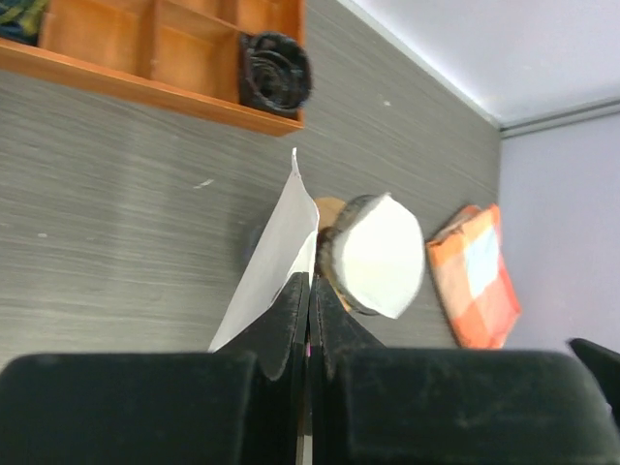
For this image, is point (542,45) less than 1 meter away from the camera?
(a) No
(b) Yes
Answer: (b)
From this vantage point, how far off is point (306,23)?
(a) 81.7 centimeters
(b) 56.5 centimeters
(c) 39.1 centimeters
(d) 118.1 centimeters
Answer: (b)
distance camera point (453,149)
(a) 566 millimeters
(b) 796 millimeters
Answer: (b)
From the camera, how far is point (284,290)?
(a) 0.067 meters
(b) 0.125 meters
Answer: (b)
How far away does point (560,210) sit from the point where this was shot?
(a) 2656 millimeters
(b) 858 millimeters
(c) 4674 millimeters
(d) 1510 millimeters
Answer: (b)
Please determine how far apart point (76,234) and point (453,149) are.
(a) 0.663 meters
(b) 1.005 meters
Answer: (a)
